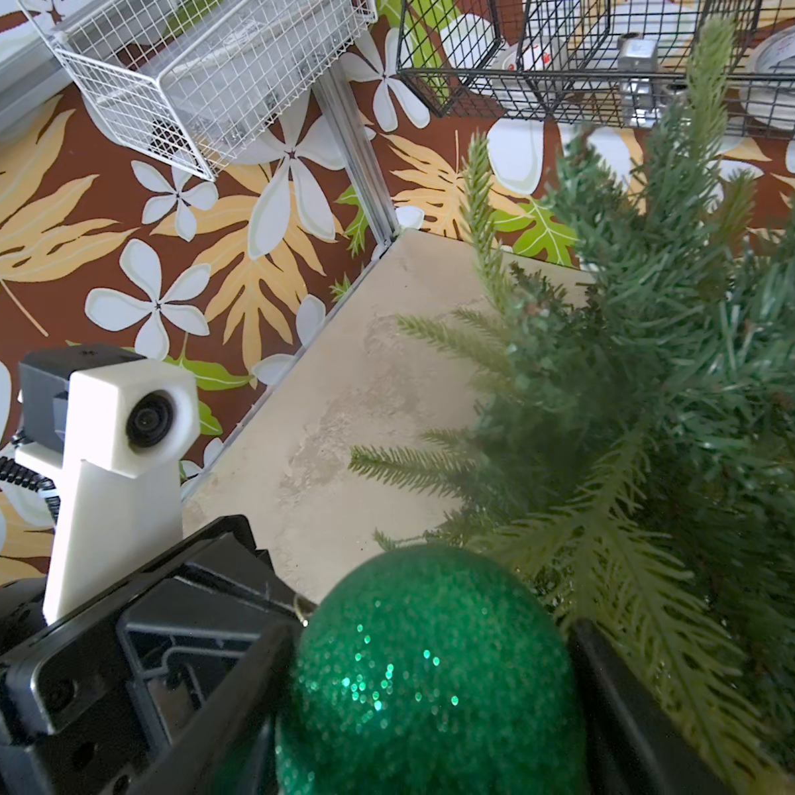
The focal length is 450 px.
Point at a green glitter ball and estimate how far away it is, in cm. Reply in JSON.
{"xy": [433, 688], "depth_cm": 6.9}
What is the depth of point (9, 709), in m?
0.13
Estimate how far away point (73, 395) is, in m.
0.14
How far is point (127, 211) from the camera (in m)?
0.50
